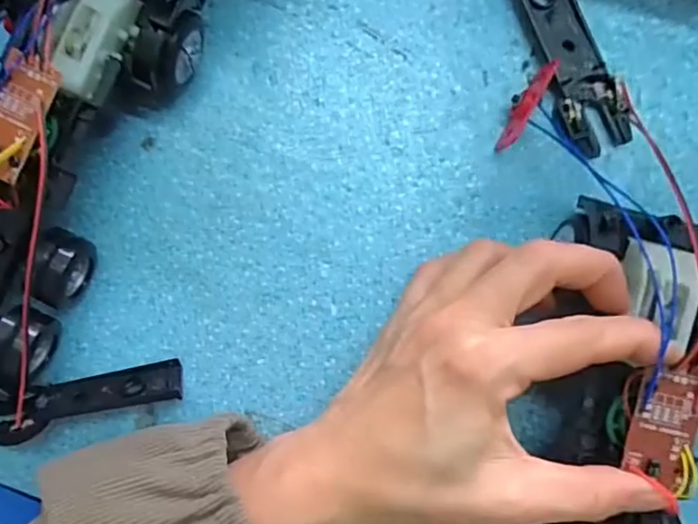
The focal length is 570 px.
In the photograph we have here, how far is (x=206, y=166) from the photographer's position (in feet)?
0.852

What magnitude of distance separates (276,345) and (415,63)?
14.2 cm

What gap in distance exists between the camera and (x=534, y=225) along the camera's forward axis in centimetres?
27.0

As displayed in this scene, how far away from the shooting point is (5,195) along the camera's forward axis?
203mm

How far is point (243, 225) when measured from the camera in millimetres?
262

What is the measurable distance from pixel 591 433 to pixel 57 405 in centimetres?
22.3

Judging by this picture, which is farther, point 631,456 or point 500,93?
point 500,93

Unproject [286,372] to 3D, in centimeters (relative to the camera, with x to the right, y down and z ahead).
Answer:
(-3.0, 5.2, 26.0)

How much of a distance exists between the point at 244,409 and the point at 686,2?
263 millimetres

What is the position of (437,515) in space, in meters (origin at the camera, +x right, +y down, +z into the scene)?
(0.030, 0.088, 0.197)

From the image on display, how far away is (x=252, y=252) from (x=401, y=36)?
0.385 ft

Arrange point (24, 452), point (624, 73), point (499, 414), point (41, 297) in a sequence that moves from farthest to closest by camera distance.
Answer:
point (624, 73) → point (24, 452) → point (41, 297) → point (499, 414)

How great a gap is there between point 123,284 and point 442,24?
0.610 ft

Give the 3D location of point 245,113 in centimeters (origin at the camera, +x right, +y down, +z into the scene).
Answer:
(-4.9, -6.7, 26.3)

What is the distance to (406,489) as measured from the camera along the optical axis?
7.66 inches

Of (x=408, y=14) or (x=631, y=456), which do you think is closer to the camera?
(x=631, y=456)

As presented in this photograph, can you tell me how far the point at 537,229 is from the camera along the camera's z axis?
0.887 ft

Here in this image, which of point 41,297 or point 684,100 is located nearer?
point 41,297

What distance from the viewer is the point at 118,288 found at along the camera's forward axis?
0.837ft

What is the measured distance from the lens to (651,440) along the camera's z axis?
216 millimetres

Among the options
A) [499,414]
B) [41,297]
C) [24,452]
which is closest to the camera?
[499,414]

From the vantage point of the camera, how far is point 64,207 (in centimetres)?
25.3

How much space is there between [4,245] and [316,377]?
14.9cm
